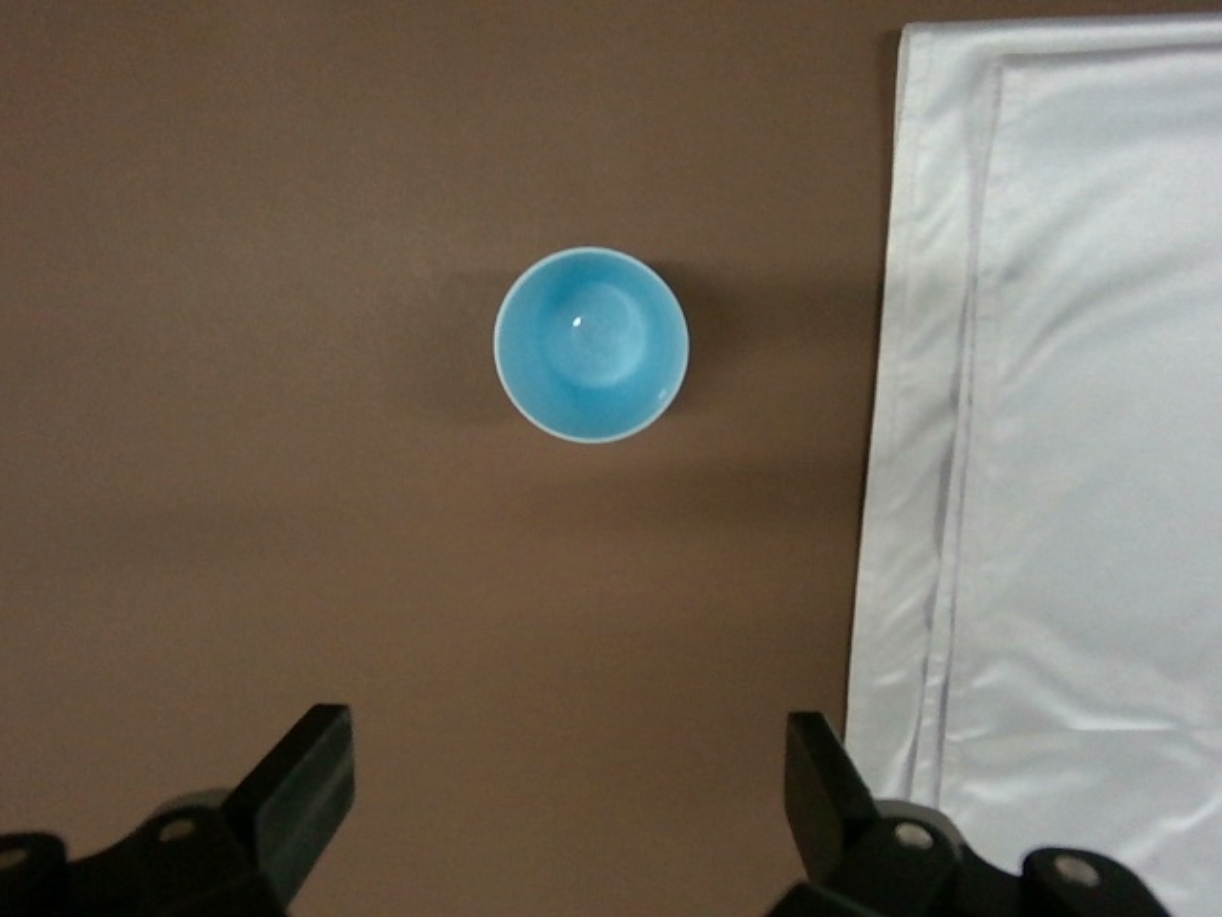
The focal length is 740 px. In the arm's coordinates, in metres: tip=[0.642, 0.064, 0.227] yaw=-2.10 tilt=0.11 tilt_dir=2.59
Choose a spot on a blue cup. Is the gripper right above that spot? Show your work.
Blue cup: pixel (592, 344)
Going straight down, the gripper lands at: (598, 499)
Offset right in the picture ~ -0.001 m
Offset up in the picture ~ 0.081 m
Picture right, in the arm's axes = (cos(yaw), sin(yaw)) = (cos(-2.10), sin(-2.10)) = (-0.505, -0.863)
Picture up, in the arm's axes = (-sin(yaw), cos(yaw)) = (0.863, -0.505)
Move = offset right * picture right + offset up * picture up = -0.001 * (-0.505, -0.863) + 0.081 * (0.863, -0.505) = (0.070, -0.040) m
New position = tip + move = (0.642, 0.064) + (0.070, -0.040) = (0.712, 0.024) m
Distance to move = sqrt(0.070**2 + (-0.040)**2) = 0.081 m
Lined up (within 0.02 m)? 0.081 >= 0.02, so no
